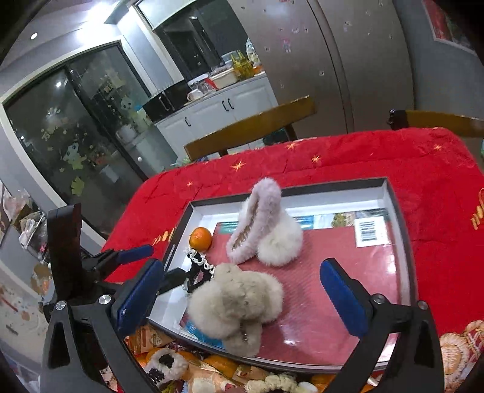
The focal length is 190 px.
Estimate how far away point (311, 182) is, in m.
0.282
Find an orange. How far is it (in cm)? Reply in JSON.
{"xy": [200, 238], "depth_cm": 25.8}
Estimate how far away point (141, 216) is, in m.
0.446
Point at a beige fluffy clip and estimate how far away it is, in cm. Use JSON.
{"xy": [236, 302], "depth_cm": 14.1}
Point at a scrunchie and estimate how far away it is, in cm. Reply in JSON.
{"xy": [198, 266], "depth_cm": 22.6}
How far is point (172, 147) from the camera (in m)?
1.927
